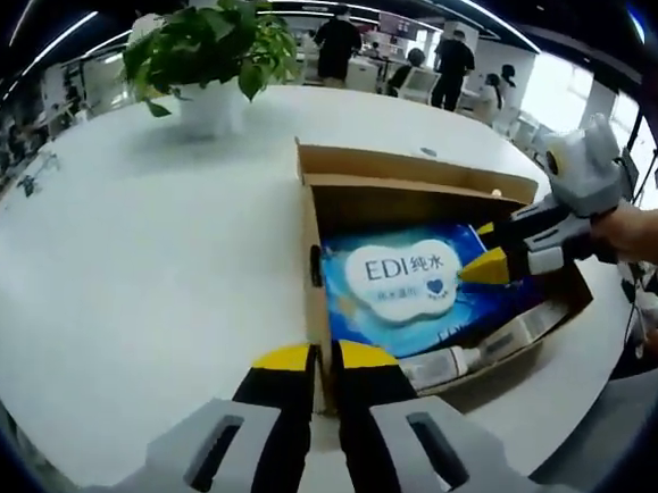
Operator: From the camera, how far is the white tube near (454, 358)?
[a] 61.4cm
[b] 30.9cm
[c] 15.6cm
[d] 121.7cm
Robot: [c] 15.6cm
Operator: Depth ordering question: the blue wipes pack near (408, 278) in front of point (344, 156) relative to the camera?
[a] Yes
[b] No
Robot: [a] Yes
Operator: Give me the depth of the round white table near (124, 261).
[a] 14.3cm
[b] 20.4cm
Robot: [b] 20.4cm
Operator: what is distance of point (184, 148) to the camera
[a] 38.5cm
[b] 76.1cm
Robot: [a] 38.5cm
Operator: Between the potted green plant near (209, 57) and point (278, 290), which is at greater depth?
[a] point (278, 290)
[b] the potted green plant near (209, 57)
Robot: [b] the potted green plant near (209, 57)
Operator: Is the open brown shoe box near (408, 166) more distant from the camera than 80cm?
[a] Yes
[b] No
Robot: [b] No
